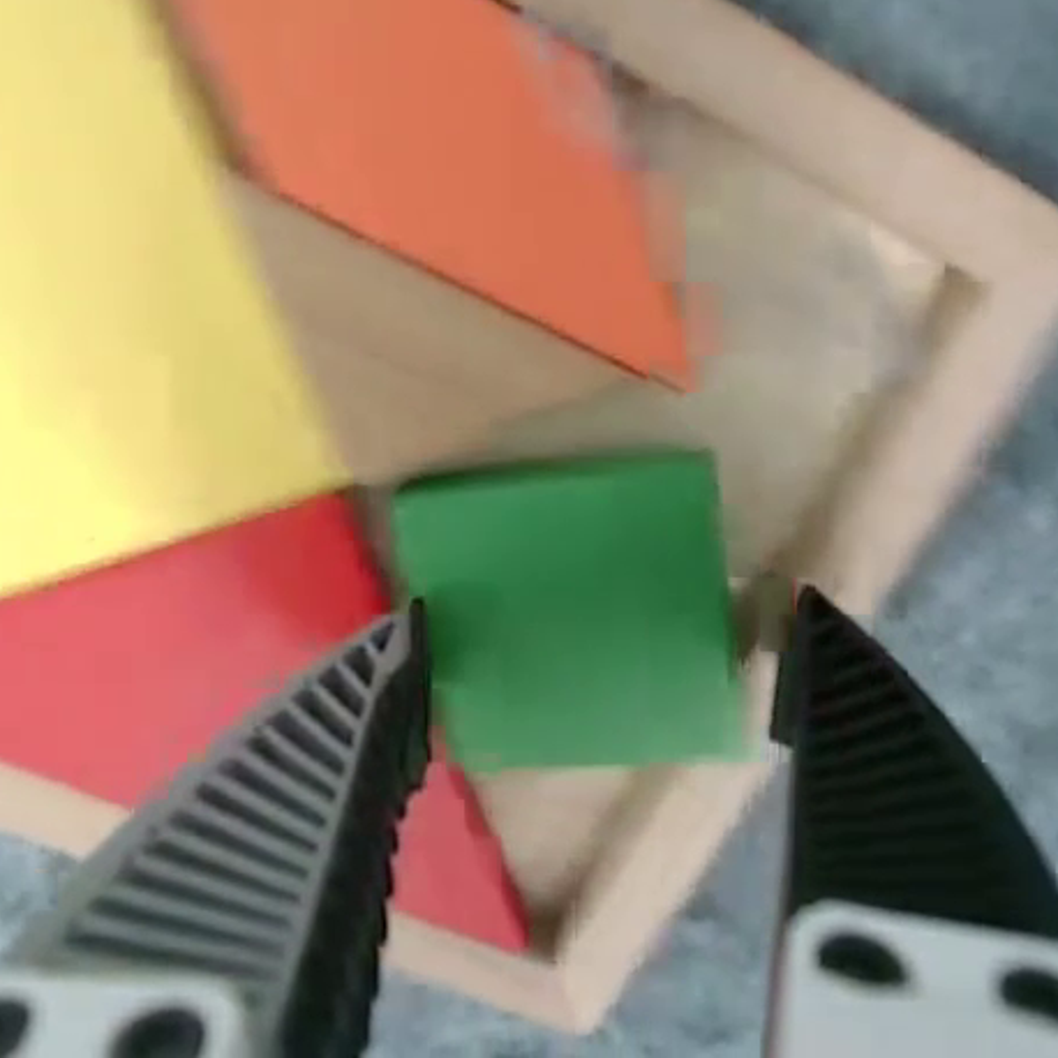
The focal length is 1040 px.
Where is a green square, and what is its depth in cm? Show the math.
Position in the image: (571, 652)
Edge pixels: (551, 461), (579, 767)
Span in the image = √((579 - 551)² + (767 - 461)²) = 307 px
Actual span ≈ 3.7 cm
Depth = focal length × actual span / span in the image = 1040 × 3.7 / 307 = 12.5 cm
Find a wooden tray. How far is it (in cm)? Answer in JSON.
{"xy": [909, 181], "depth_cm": 10.6}
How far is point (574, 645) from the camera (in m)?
0.120
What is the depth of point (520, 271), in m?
0.109
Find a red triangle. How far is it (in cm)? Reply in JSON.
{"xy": [123, 643], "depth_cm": 12.2}
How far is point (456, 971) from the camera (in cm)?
14.3
